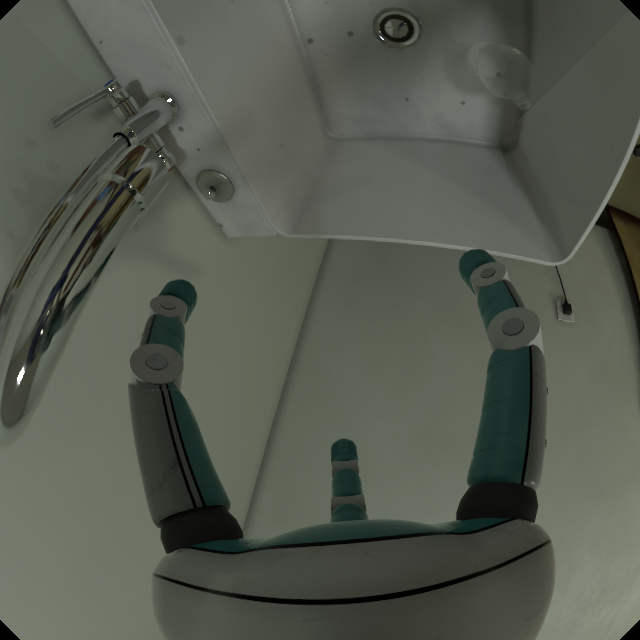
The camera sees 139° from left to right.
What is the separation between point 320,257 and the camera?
0.981 m

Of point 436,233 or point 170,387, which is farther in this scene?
point 436,233

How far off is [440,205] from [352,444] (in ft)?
1.259

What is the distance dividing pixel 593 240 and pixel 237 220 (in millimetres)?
1467

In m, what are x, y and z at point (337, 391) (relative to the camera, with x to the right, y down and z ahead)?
(0.052, 0.213, 0.768)

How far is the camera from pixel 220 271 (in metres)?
0.478

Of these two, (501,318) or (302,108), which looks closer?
(501,318)

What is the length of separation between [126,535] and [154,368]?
49.4 centimetres

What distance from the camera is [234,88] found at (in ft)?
0.787

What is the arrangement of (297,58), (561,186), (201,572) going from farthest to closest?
(297,58), (561,186), (201,572)

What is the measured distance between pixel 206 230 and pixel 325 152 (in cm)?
30.6

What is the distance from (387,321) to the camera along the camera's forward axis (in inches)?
32.50

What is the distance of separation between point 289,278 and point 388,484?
65.5 centimetres

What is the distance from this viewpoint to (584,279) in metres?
0.673

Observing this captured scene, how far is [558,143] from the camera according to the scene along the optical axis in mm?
221

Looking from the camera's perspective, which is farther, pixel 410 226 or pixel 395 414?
pixel 395 414

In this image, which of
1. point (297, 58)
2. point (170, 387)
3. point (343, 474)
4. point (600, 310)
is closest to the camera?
point (170, 387)

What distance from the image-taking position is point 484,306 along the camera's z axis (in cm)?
8.1

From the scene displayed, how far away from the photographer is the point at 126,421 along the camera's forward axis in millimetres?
299

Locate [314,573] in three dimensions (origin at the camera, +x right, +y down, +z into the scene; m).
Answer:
(-0.001, 0.027, 0.019)

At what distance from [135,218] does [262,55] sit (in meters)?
0.407

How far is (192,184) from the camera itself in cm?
35.0

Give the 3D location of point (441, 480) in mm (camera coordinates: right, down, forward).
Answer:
(334, 441, 579)
